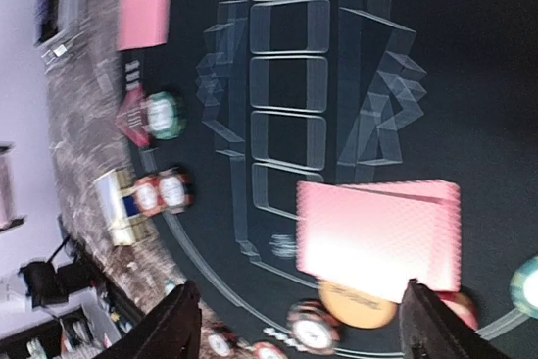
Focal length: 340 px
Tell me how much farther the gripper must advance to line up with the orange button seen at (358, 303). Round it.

3in

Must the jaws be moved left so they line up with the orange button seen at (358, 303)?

no

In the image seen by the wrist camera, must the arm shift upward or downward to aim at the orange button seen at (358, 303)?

down

